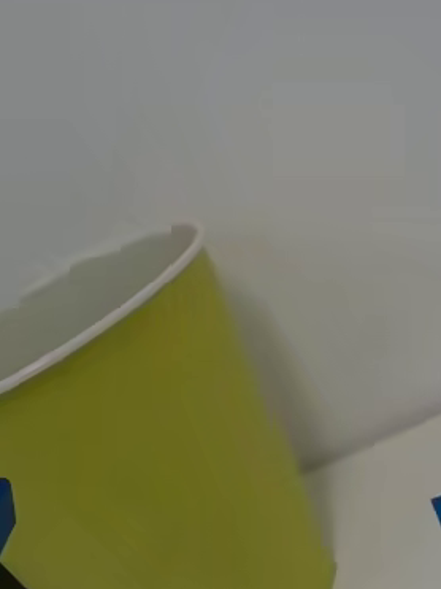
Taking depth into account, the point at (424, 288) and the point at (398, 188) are 3.0 inches apart.
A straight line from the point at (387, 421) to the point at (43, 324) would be 10.6 inches long.
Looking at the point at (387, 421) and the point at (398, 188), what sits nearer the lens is the point at (398, 188).
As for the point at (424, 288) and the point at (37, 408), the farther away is the point at (424, 288).
